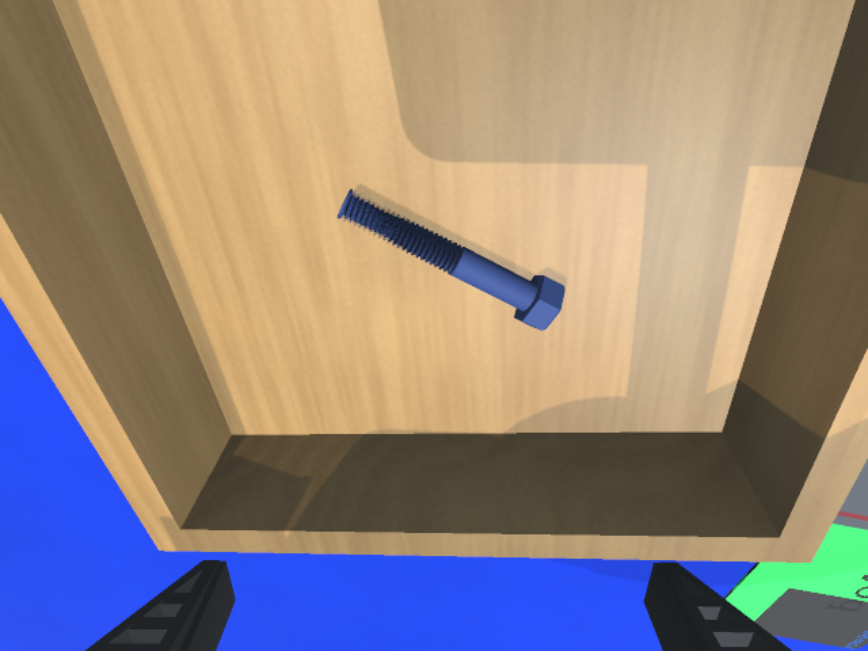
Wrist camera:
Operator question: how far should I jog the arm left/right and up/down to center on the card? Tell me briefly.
About 11.4 cm right and 4.4 cm down.
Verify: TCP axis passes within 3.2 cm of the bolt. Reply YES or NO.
NO
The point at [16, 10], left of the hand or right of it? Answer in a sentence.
Pretty sure it's left.
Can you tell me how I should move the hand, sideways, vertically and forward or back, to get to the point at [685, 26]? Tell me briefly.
Roughly 3.6 cm right, 10.0 cm up and 1.6 cm forward.
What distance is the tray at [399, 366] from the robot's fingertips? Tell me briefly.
Approximately 4.5 cm.
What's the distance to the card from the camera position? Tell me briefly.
Looks like 15.4 cm.
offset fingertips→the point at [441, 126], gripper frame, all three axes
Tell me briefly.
Roughly 0.0 cm right, 8.6 cm up and 2.0 cm forward.
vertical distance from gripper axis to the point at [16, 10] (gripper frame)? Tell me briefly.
Approximately 10.2 cm up.
